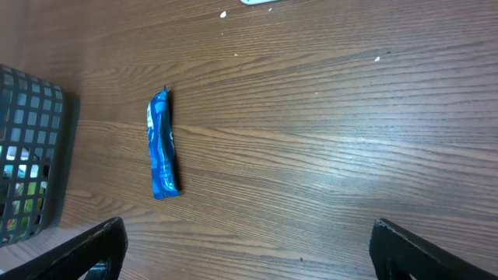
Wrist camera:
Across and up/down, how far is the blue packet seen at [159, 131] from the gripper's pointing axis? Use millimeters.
154 left; 100 down

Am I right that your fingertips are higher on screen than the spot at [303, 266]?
yes

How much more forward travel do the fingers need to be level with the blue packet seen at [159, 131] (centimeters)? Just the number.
33.2

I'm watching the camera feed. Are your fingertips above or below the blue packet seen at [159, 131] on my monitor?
below

